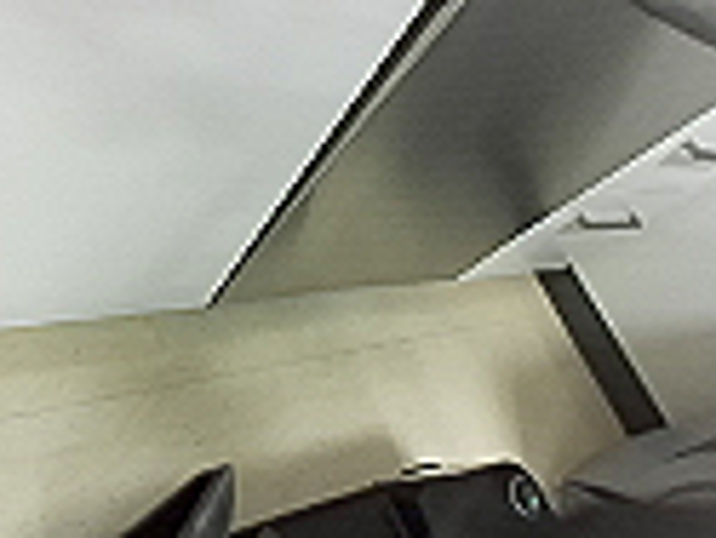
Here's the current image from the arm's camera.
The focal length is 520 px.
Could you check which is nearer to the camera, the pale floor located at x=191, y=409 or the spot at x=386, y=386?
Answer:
The pale floor located at x=191, y=409 sits closer.
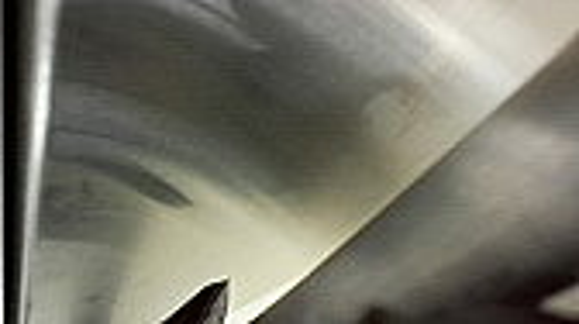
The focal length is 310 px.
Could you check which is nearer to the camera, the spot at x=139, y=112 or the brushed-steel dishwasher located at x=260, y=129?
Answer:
The spot at x=139, y=112 sits closer.
